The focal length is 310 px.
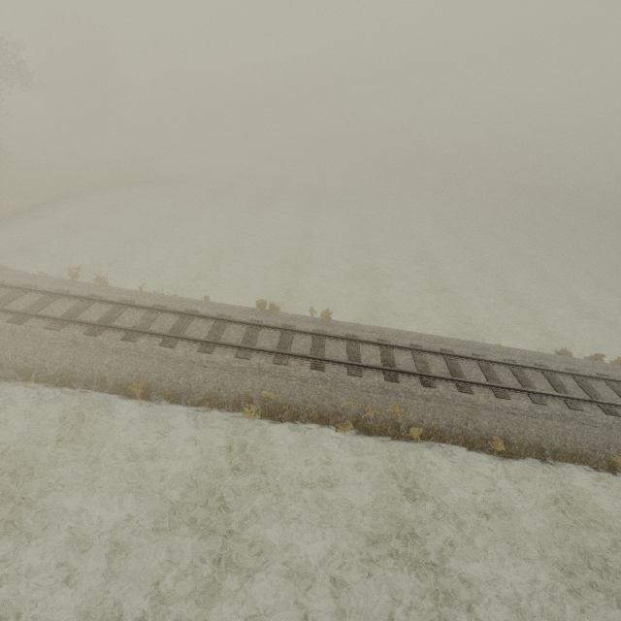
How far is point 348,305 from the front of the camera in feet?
60.2

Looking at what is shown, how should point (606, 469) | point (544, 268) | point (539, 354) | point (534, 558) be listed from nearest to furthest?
point (534, 558), point (606, 469), point (539, 354), point (544, 268)

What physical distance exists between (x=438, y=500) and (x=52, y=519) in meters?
10.5

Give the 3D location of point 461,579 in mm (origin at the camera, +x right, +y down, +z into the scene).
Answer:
(3821, 6819, 7863)

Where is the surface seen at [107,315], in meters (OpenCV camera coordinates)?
(-8.12, 0.21, 12.41)

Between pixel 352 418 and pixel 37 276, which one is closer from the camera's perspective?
pixel 352 418

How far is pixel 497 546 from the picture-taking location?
8.62 metres

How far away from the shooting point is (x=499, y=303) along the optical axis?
21.4 meters

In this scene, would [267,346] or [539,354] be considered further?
[539,354]

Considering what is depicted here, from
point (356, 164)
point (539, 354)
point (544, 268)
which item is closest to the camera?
point (539, 354)

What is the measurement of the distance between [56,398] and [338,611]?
10.3 metres

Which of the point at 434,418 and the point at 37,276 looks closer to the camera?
the point at 434,418

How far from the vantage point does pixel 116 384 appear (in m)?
10.4

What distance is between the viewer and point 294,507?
872 centimetres

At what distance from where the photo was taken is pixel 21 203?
2241 cm

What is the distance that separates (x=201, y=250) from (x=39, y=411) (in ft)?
44.9

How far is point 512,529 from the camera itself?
9.06 metres

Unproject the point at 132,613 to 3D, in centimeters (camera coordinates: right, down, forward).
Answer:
(-376, 640, 656)

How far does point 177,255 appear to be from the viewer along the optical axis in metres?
20.3

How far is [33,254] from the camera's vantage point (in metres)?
17.5
